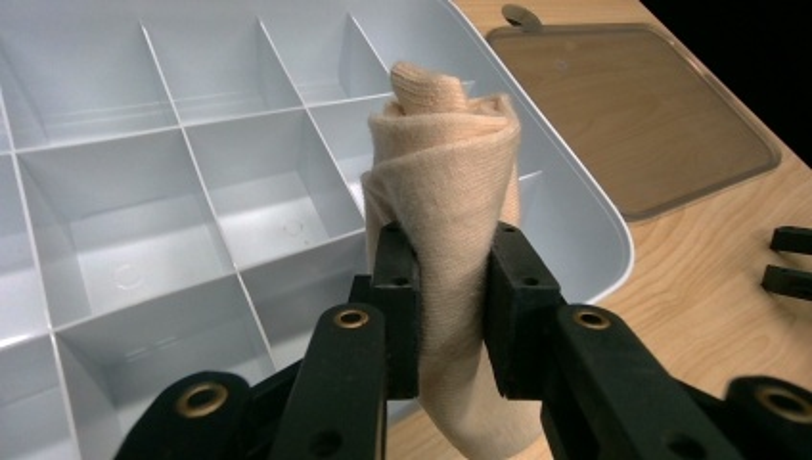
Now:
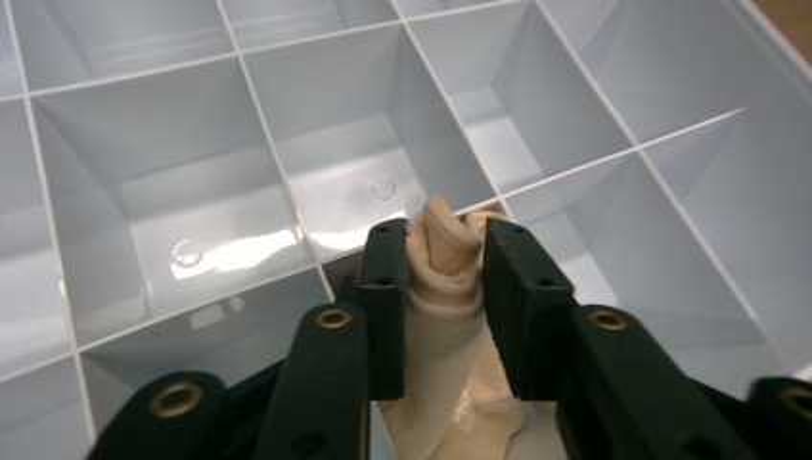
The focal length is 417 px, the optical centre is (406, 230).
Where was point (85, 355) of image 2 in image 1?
[58, 336]
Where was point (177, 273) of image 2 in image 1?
[118, 293]
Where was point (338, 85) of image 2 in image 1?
[257, 149]
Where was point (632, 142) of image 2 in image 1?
hidden
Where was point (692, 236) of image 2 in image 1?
hidden
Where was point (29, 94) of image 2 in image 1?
[15, 151]
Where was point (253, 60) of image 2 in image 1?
[193, 131]
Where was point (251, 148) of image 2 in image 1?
[185, 195]
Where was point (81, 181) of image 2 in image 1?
[47, 217]
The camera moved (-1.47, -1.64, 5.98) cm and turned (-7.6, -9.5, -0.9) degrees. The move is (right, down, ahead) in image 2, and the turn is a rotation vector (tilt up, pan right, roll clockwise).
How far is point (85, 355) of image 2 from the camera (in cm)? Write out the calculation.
In image 1: (58, 336)
Lens distortion: small
With the camera's turn undone = (58, 336) rotated by (7.6, 9.5, 0.9) degrees = (167, 266)
Shift in y = 266 - 355 = -89 px
Pixels from centre = 266 - 230 = 36 px
Depth = (focal length * move down - pixels from centre * move ahead) / shift = (417 * (-1.64) - 36 * 5.98) / (-89) = (-683.88 - 215.28) / (-89) = -899.16 / (-89) = 10.1 cm
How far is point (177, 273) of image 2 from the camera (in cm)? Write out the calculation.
In image 1: (118, 293)
Lens distortion: small
With the camera's turn undone = (118, 293) rotated by (7.6, 9.5, 0.9) degrees = (212, 230)
Shift in y = 230 - 273 = -43 px
Pixels from centre = 230 - 230 = 0 px
Depth = (focal length * move down - pixels from centre * move ahead) / shift = (417 * (-1.64) - 0 * 5.98) / (-43) = (-683.88 - 0) / (-43) = -683.88 / (-43) = 15.9 cm
